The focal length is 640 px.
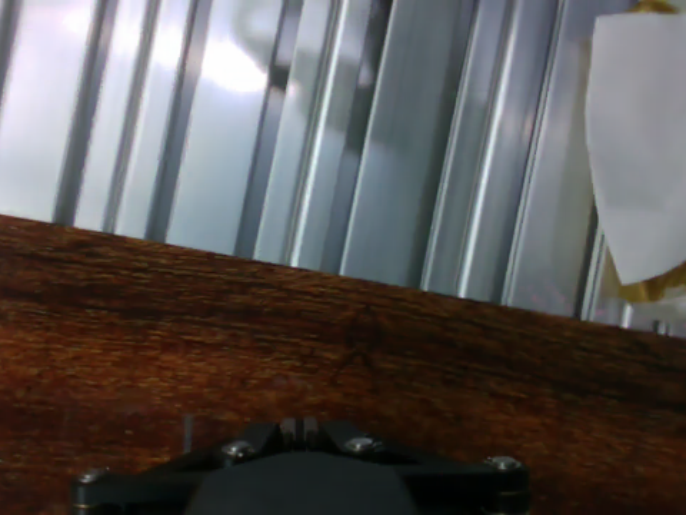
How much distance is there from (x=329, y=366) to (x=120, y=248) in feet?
0.351

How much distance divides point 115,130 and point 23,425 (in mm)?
134

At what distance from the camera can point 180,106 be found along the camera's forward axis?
28.7cm

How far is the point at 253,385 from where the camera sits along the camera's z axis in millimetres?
288

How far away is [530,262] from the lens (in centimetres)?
30.8

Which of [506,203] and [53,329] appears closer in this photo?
[53,329]

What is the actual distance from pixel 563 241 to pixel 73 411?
23.5cm

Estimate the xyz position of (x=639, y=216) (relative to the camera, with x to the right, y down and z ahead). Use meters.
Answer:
(0.114, -0.016, 0.256)

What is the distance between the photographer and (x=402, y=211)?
0.301 metres

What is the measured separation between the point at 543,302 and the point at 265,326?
13.1cm

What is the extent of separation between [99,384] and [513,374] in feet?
0.613

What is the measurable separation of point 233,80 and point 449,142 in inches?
4.07

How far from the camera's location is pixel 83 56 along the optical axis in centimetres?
28.0

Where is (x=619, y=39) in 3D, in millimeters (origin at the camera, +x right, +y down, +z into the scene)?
(120, -95, 288)

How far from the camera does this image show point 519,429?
0.998ft

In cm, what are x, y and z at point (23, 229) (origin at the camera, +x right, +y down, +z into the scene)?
(-13.8, -1.2, 27.3)

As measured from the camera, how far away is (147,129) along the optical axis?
0.285m

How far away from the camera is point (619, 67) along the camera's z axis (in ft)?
0.944

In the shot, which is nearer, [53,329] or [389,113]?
[53,329]

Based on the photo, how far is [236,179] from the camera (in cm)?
29.0

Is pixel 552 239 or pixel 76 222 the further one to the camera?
pixel 552 239
